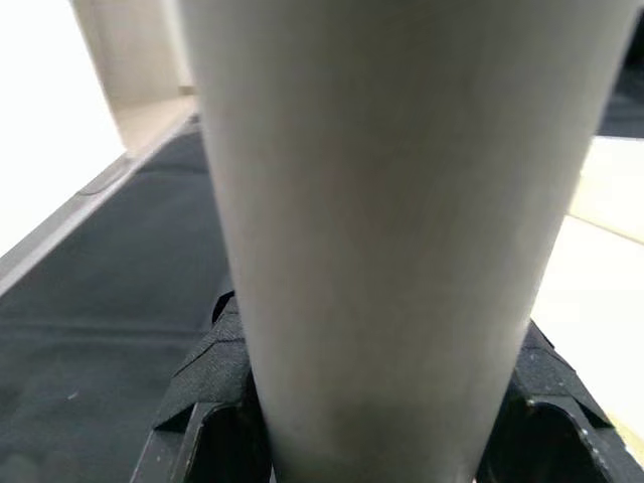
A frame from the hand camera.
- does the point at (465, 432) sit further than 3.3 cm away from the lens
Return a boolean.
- True
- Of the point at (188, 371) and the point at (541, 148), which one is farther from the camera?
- Probably the point at (188, 371).
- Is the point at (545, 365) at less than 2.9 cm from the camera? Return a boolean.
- False
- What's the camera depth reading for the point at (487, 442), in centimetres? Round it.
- About 6 cm from the camera.
